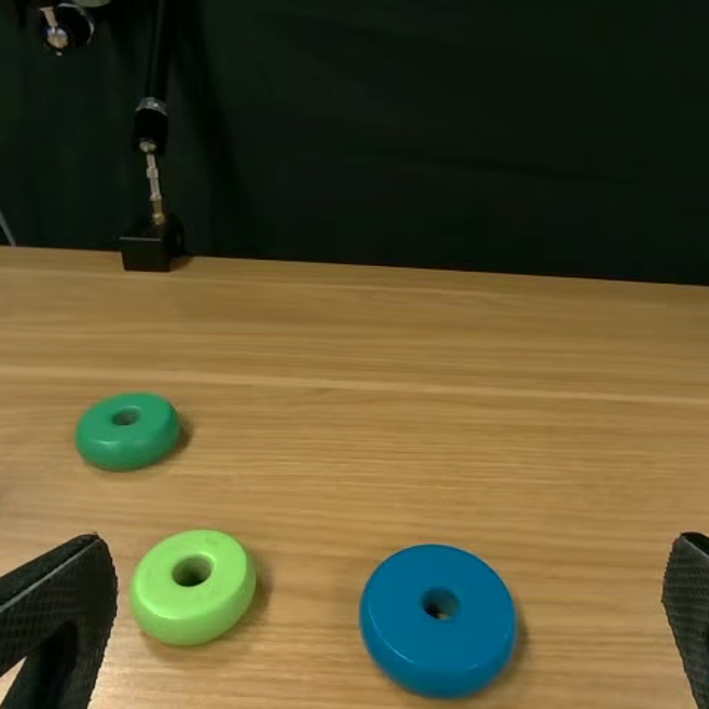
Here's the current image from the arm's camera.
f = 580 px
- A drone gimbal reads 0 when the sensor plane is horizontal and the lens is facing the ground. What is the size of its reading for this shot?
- 59 degrees
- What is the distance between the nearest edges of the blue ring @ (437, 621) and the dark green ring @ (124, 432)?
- 15.1cm
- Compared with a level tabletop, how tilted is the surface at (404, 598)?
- 0 degrees
